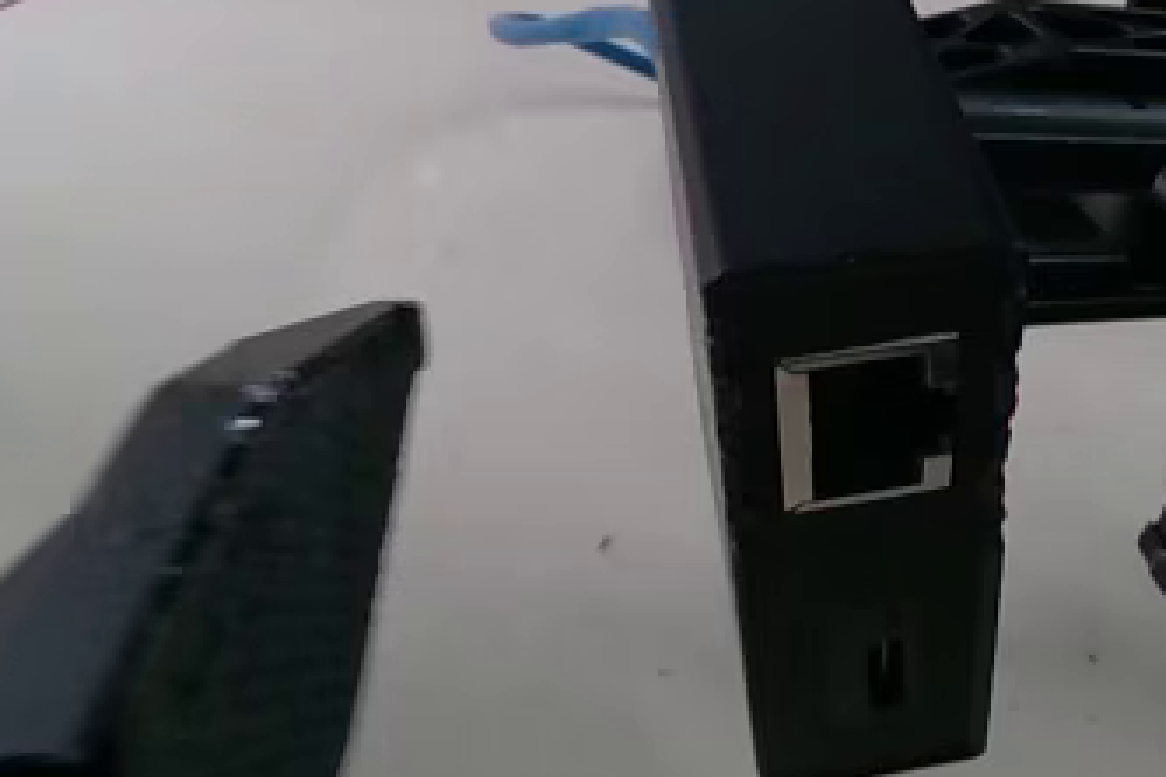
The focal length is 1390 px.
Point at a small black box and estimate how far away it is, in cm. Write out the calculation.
Position in the image: (831, 201)
Edge pixels: (701, 360), (1020, 315)
Apparent span = √((1020 - 701)² + (360 - 315)²) = 322 px
Actual span ≈ 2.4 cm
Distance = focal length × actual span / apparent span = 1390 × 2.4 / 322 = 10.4 cm
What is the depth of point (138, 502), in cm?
7.0
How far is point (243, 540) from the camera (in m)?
0.070
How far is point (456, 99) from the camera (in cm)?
33.8
